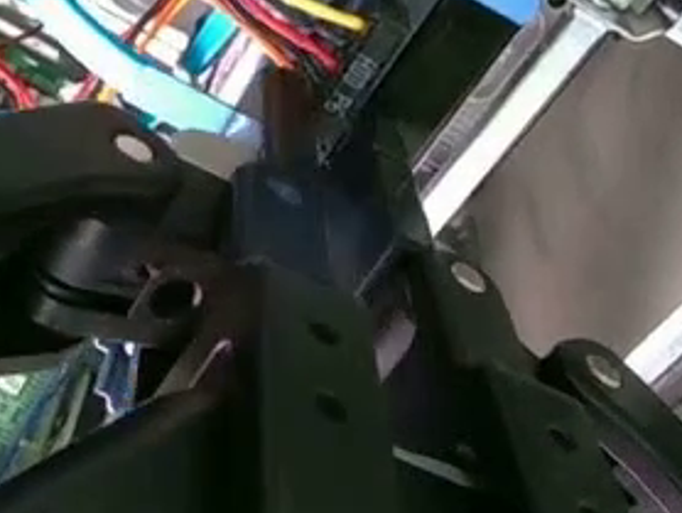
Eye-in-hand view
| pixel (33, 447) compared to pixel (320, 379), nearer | Pixel (320, 379) |
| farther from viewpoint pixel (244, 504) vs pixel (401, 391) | Pixel (401, 391) |
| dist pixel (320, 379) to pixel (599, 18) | 8.2 cm |
